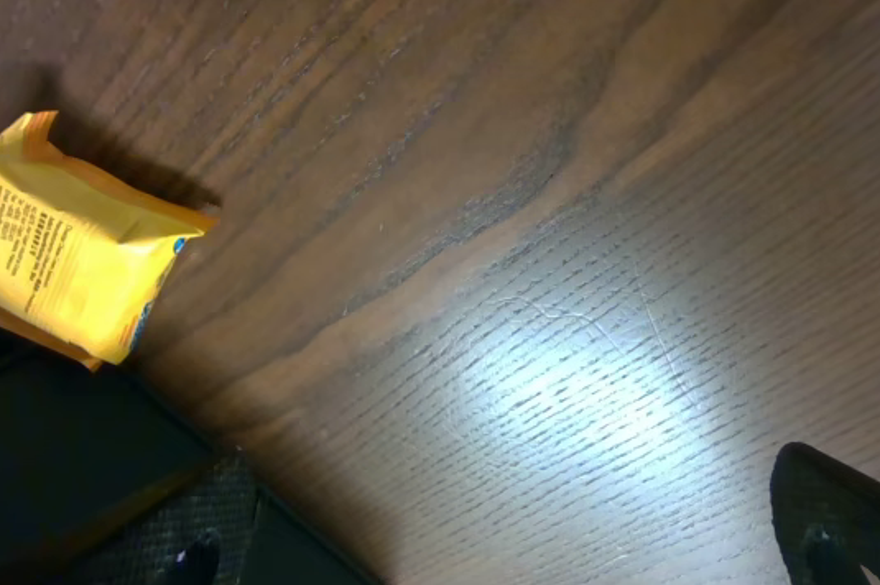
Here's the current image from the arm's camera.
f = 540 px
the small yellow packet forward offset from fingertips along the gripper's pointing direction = 7.2 centimeters
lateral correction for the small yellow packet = left: 12.2 centimeters
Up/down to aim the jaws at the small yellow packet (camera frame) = up
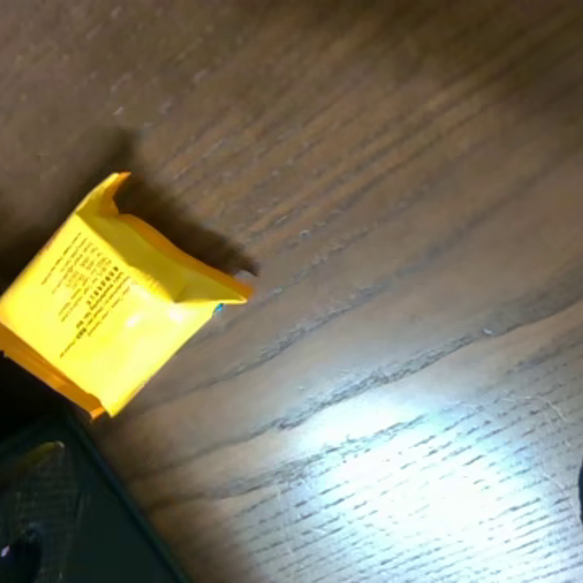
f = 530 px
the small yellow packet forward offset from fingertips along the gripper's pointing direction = 6.9 centimeters
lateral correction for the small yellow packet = left: 6.3 centimeters
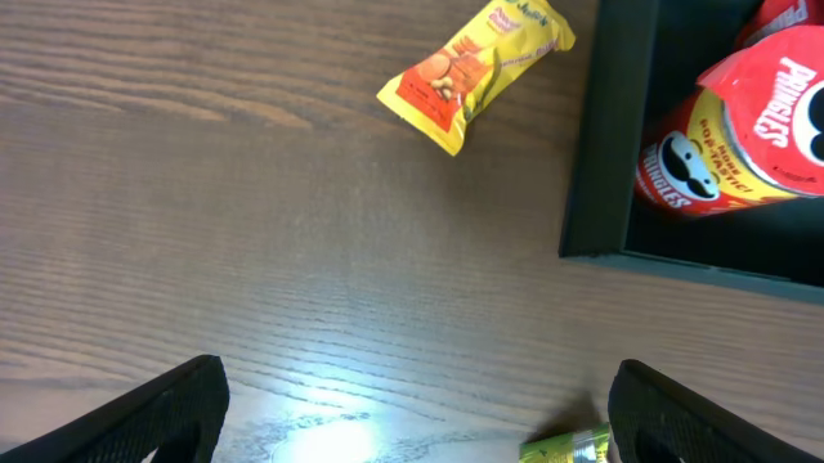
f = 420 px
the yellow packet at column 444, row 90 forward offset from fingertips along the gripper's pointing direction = 19.2 centimeters
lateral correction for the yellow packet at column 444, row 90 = right: 1.8 centimeters
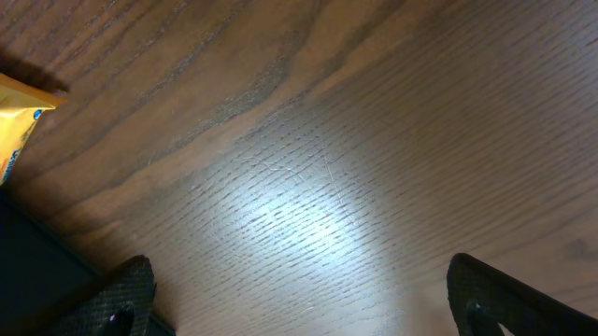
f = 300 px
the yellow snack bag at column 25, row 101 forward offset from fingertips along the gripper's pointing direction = 6.9 centimeters
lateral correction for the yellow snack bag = left: 12.8 centimeters
